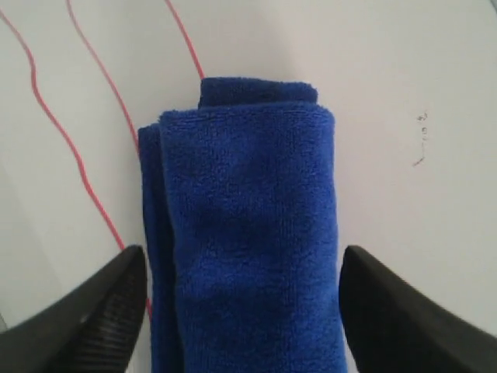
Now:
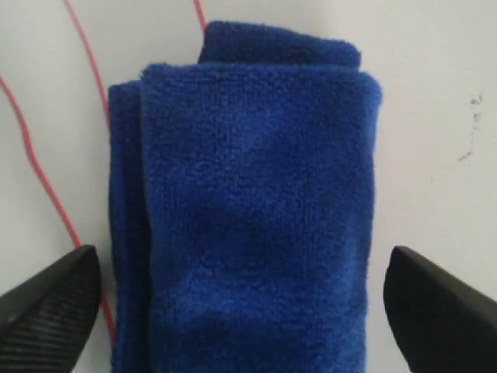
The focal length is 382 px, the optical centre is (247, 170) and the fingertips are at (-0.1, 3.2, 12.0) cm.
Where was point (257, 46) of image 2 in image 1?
[236, 92]
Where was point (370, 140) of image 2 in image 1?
[325, 151]
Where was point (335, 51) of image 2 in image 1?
[292, 91]
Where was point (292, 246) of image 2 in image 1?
[269, 232]
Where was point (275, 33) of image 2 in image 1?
[248, 82]
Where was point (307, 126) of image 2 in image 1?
[274, 145]
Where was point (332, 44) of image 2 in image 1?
[292, 85]
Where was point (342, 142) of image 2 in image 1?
[301, 154]
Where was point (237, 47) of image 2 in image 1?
[222, 94]
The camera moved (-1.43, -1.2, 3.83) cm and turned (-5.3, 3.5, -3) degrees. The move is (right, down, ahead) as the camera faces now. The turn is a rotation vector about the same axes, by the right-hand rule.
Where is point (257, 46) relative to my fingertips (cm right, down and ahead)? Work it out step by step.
In image 1: (236, 92)
Lens distortion: small
Corrected for the turn = (236, 92) rotated by (5.3, -3.5, 3) degrees = (217, 53)
Shift in x = 217 - 257 = -40 px
Pixels from centre = 217 - 247 = -30 px
Depth = (focal length * move right - pixels from centre * move ahead) / shift = (382 * (-1.43) - (-30) * 3.83) / (-40) = (-546.26 - (-114.9)) / (-40) = -431.36 / (-40) = 10.8 cm
Right of the camera = (x - centre x) * depth / focal length = (257 - 247) * 10.8 / 382 = 0.3 cm
Down from the camera = (y - centre y) * depth / focal length = (46 - 170) * 10.8 / 382 = -3.5 cm
Offset = (right, down, depth) - fingertips = (0.3, -3.5, 10.8) - (-0.1, 3.2, 12.0) = (0.4, -6.7, -1.2) cm
Between the fingers? no
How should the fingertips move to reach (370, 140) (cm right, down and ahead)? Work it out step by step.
In image 1: (325, 151)
Lens distortion: small
Corrected for the turn = (325, 151) rotated by (5.3, -3.5, 3) degrees = (303, 119)
Shift in x = 303 - 370 = -67 px
Pixels from centre = 303 - 247 = 56 px
Depth = (focal length * move right - pixels from centre * move ahead) / shift = (382 * (-1.43) - 56 * 3.83) / (-67) = (-546.26 - 214.48) / (-67) = -760.74 / (-67) = 11.4 cm
Right of the camera = (x - centre x) * depth / focal length = (370 - 247) * 11.4 / 382 = 3.7 cm
Down from the camera = (y - centre y) * depth / focal length = (140 - 170) * 11.4 / 382 = -0.9 cm
Offset = (right, down, depth) - fingertips = (3.7, -0.9, 11.4) - (-0.1, 3.2, 12.0) = (3.8, -4.1, -0.6) cm
Between the fingers? no
